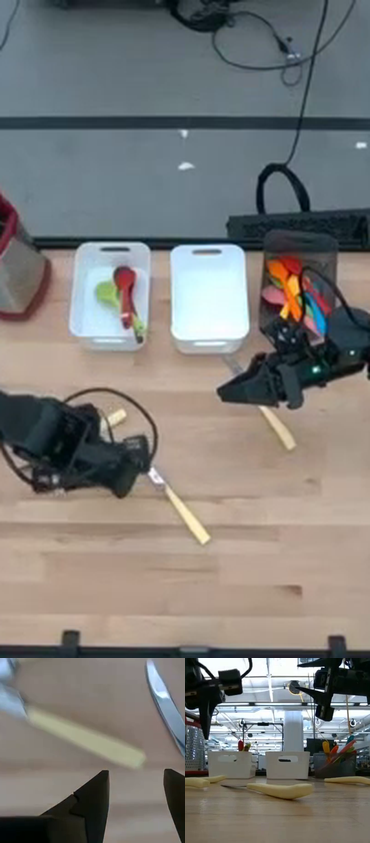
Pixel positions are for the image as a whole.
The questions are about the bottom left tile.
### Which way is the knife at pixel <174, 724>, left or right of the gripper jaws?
My answer: right.

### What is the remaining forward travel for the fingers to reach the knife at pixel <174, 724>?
Roughly 3.0 in ahead of the tips.

